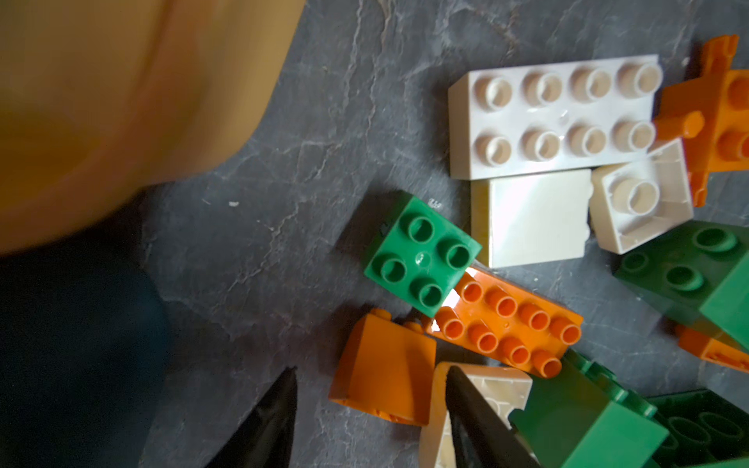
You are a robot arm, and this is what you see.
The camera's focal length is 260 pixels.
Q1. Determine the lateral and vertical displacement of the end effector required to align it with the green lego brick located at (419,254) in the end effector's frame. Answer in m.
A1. Right by 0.017 meters, then up by 0.040 meters

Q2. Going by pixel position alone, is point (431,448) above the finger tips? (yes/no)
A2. No

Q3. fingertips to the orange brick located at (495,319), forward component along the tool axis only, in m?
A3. 0.021 meters

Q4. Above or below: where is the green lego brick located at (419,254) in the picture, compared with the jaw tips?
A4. Above

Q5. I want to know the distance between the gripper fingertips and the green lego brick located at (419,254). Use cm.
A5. 4.6 centimeters

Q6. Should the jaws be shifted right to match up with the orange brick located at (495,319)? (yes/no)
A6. Yes

